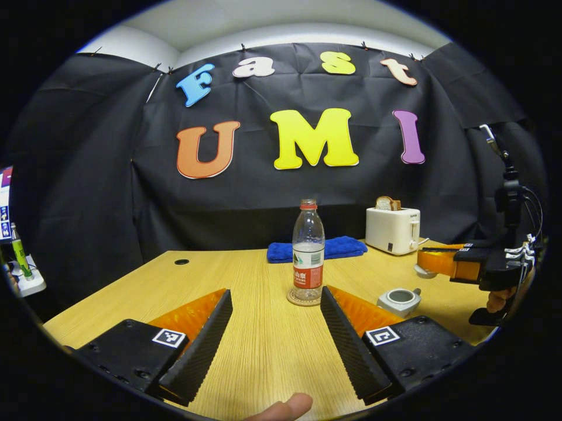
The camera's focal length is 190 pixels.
Q1. what's the real distance the point at [206, 120] to the point at [307, 144]
Answer in centimeters.
A1. 46.9 centimeters

Q2. Tell me how far into the scene the point at [307, 144] sits, measured from the camera. Answer in centimeters.
A2. 67.6 centimeters

Q3. Is the point at [301, 188] nearer the camera than the point at [305, 305], or is it the reverse?
A3. The point at [305, 305]

Q4. Say the depth of the point at [206, 120]. Answer in centimeters.
A4. 69.6 centimeters

Q5. I'm wondering how far the point at [350, 80] is from the point at [147, 120]. Answer in centimeters.
A5. 103.3 centimeters

Q6. How far into the scene is the point at [147, 120], counting from the camera, in centimeters?
A6. 64.1 centimeters

Q7. Please tell me the depth of the point at [350, 80] as seen from the camera. Answer in centimeters.
A7. 64.7 centimeters

Q8. Compute the depth of the point at [290, 124] in camera coordinates. Answer in centimeters.
A8. 67.6 centimeters

